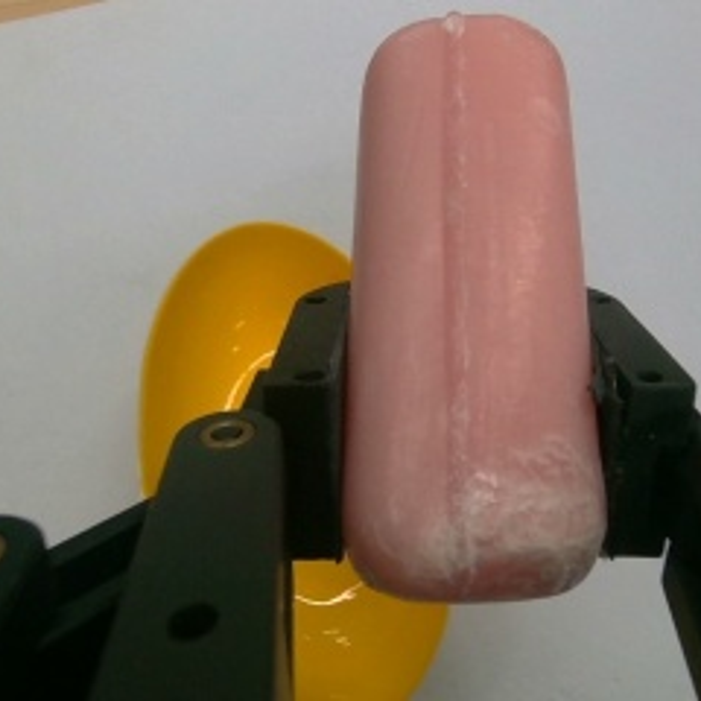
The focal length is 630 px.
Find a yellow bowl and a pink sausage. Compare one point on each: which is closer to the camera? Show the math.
Yellow bowl: pixel (366, 635), depth ≈ 15.0 cm
Pink sausage: pixel (474, 492), depth ≈ 7.8 cm
Compare the depths: 7.8 < 15.0
Closer to the camera: pink sausage
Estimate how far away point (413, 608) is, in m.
0.146
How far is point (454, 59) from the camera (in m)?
0.096
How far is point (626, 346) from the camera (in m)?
0.088
